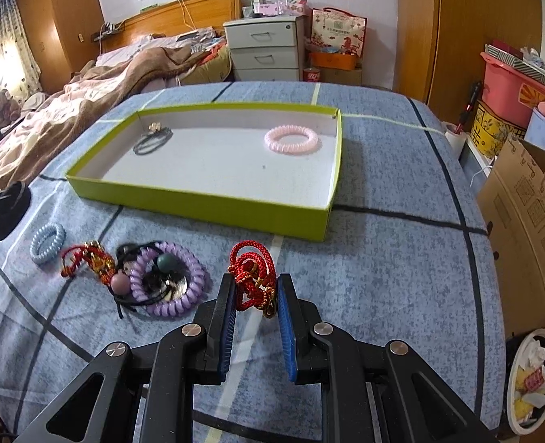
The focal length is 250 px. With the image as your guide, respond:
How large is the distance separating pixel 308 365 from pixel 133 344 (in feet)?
0.395

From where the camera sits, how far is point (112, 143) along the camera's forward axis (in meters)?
0.264

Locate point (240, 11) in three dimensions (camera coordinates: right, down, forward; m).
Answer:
(-0.182, -1.397, 1.214)

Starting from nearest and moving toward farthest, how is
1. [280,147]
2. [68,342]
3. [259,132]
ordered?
[68,342] < [280,147] < [259,132]

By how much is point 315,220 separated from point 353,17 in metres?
1.590

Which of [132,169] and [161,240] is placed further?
[132,169]

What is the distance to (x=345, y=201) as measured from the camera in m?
0.191

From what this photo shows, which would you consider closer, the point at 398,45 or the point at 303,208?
the point at 303,208

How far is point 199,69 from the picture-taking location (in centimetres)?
100.5

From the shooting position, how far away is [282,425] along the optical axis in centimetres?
9.5

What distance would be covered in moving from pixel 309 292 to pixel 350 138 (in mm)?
182

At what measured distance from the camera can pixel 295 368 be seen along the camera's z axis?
2.47 inches

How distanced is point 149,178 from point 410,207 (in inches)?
9.65

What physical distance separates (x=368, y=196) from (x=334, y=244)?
0.058 metres

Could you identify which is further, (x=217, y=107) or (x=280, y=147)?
(x=217, y=107)

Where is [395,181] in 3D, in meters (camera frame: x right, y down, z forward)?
(0.111, -0.035, 0.202)

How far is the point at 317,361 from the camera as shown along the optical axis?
64 mm

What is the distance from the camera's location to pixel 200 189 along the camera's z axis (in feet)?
0.689

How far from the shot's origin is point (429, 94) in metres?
0.763

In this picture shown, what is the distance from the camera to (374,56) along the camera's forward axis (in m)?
1.318

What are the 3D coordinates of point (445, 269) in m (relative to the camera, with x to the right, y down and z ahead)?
(0.124, 0.034, 0.144)

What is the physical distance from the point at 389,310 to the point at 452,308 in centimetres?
4.9

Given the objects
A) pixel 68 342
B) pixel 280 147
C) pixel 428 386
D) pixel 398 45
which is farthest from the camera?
pixel 398 45
